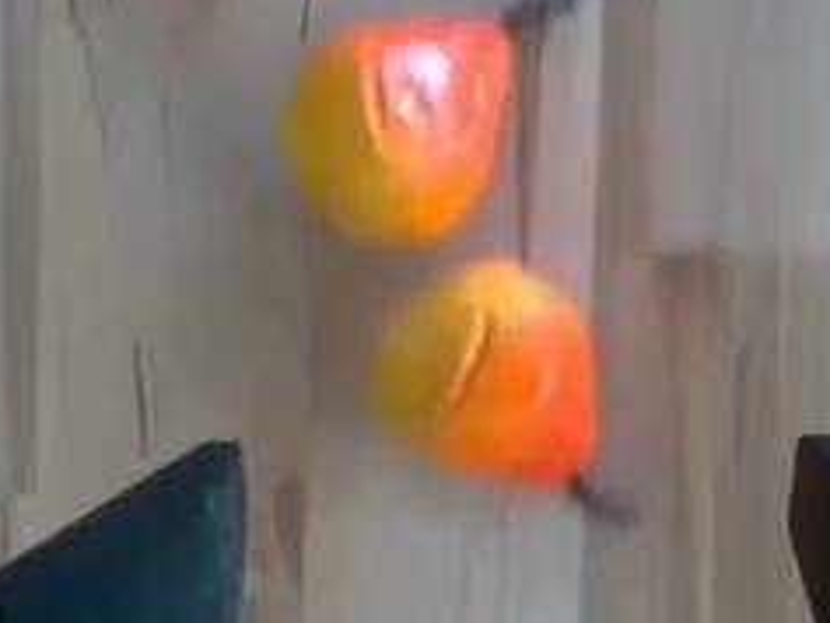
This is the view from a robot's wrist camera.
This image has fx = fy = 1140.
the small round orange-yellow toy fruit located at (485, 365) width estimate - 32 millimetres
camera depth of the small round orange-yellow toy fruit located at (485, 365) - 153 millimetres
